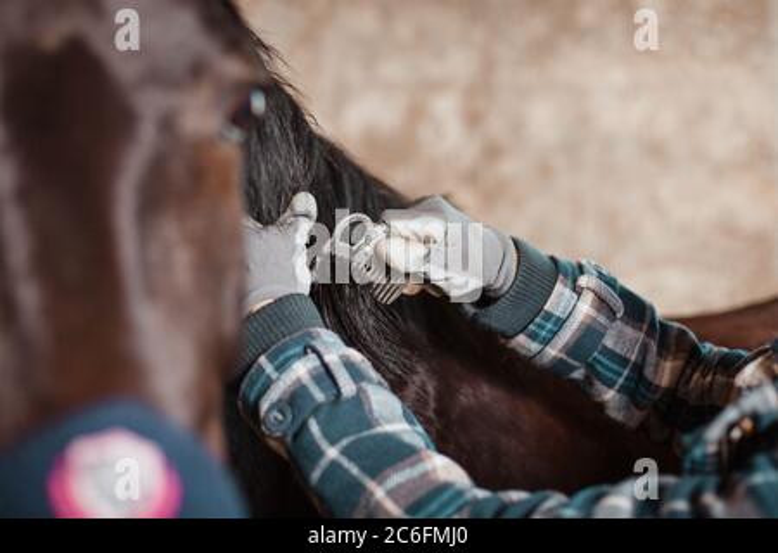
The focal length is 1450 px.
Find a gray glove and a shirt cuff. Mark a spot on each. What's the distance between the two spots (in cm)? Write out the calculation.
Gray glove: at (448, 251), depth ≈ 162.7 cm
Shirt cuff: at (521, 294), depth ≈ 168.3 cm
Offset in the image plane ≈ 9.9 cm
Depth offset = 168.3 - 162.7 = 5.6 cm
Straight-line distance = √(offset in the image plane² + depth offset²) = √(9.9² + 5.6²) = 11.4 cm
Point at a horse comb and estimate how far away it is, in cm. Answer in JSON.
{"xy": [367, 256], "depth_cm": 161.7}
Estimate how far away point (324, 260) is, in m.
1.689
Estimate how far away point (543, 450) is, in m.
1.888
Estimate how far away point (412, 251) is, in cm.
160.7
